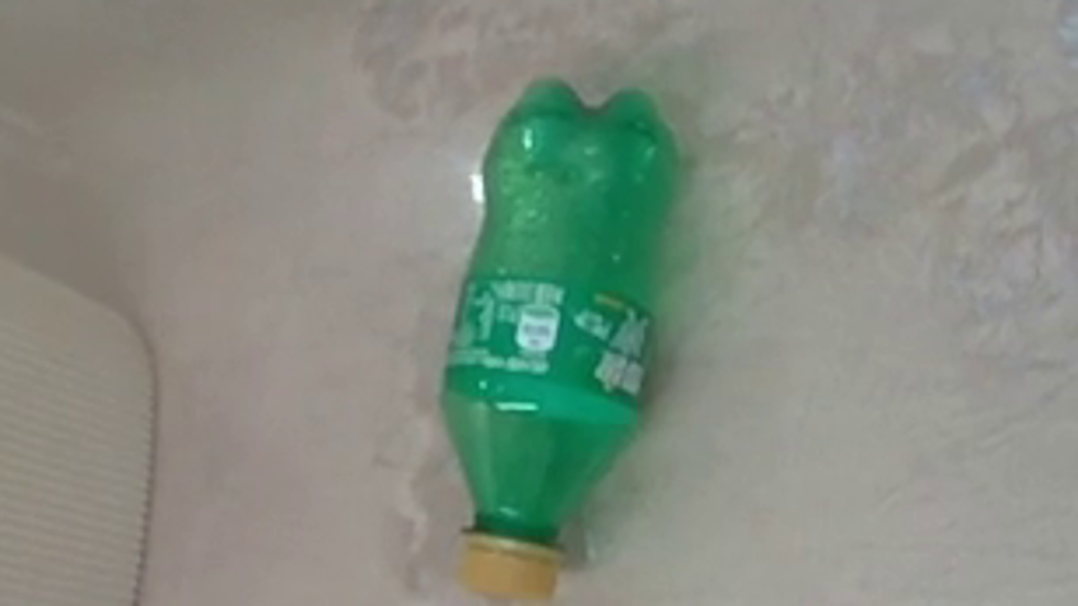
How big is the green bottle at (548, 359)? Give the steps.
Actual size ≈ 15.3 cm
Endpoints: (509, 598), (591, 107)
Size in pixels = sqrt((591 - 509)^2 + (598 - 107)^2) = 498 px
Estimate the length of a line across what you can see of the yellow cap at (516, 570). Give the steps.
Actual size ≈ 2.7 cm
Endpoints: (464, 562), (554, 577)
Size in pixels = sqrt((554 - 464)^2 + (577 - 562)^2) = 91 px
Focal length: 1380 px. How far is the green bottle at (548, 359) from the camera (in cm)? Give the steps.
Distance = focal length * actual size / size in pixels = 1380 * 15.3 / 498 = 42.4 cm
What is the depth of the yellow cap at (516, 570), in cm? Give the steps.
Distance = focal length * actual size / size in pixels = 1380 * 2.7 / 91 = 40.9 cm
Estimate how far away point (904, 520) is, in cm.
38.1
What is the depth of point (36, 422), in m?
0.553
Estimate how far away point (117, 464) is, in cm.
58.1
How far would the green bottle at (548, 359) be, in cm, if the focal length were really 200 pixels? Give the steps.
Distance = focal length * actual size / size in pixels = 200 * 15.3 / 498 = 6.1 cm
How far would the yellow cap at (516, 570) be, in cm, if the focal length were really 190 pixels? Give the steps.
Distance = focal length * actual size / size in pixels = 190 * 2.7 / 91 = 5.6 cm
